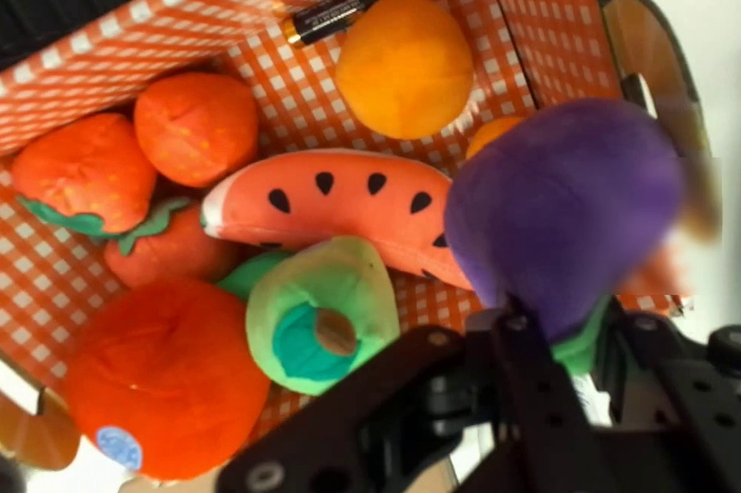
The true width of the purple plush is 6.5 centimeters.
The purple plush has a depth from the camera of 13.2 centimeters.
